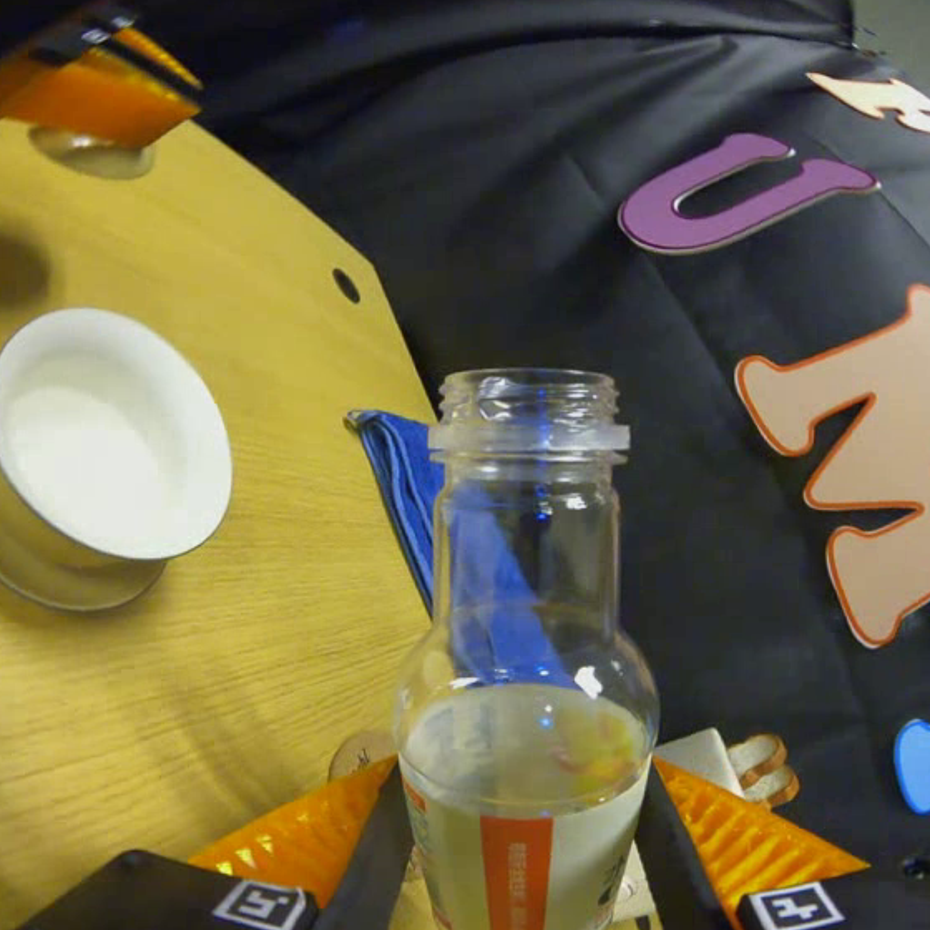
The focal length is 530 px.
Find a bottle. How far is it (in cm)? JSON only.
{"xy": [528, 699], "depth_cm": 9.0}
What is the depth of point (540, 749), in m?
0.088
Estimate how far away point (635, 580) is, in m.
0.530
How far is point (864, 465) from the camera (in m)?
0.459
